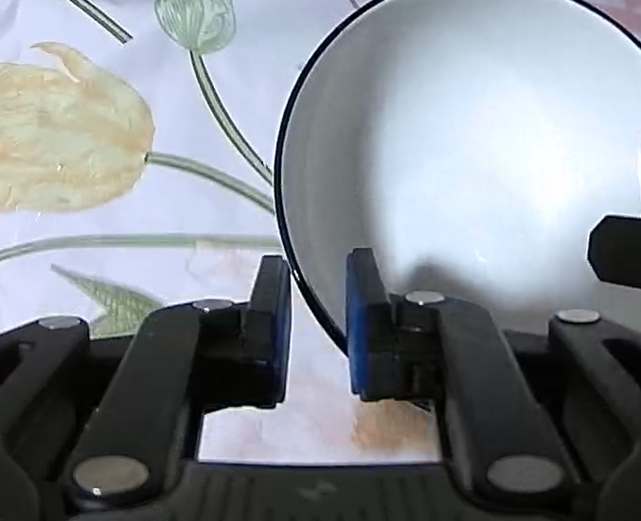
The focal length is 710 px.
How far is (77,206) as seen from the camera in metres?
0.275

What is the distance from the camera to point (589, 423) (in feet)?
0.274

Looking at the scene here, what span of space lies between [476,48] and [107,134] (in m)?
0.163

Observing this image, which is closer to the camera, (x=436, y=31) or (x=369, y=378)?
(x=369, y=378)

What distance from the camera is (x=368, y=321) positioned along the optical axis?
0.118 metres

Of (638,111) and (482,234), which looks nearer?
(638,111)

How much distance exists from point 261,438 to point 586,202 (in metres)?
0.146

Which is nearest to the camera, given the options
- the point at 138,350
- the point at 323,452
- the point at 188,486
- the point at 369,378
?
the point at 188,486

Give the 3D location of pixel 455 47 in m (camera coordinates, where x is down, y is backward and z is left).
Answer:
(-0.058, -0.188, -0.038)

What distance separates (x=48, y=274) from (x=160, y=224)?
5.0cm

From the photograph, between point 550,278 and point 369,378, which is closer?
point 369,378

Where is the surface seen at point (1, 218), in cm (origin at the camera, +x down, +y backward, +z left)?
(-1.3, -27.1, 13.1)

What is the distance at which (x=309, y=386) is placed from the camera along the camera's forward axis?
0.267 metres

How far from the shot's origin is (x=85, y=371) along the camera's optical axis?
0.313 feet

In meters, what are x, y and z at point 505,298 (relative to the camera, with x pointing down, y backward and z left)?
(0.012, -0.198, -0.052)

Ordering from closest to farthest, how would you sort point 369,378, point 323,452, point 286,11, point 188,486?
1. point 188,486
2. point 369,378
3. point 323,452
4. point 286,11

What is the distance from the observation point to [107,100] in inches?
11.19

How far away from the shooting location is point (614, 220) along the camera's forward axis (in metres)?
0.170

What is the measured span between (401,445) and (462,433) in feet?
0.652

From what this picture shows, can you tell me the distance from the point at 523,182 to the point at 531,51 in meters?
0.038

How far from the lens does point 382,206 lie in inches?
7.67

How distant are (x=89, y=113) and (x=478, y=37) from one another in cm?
17.2

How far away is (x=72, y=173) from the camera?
0.278 meters
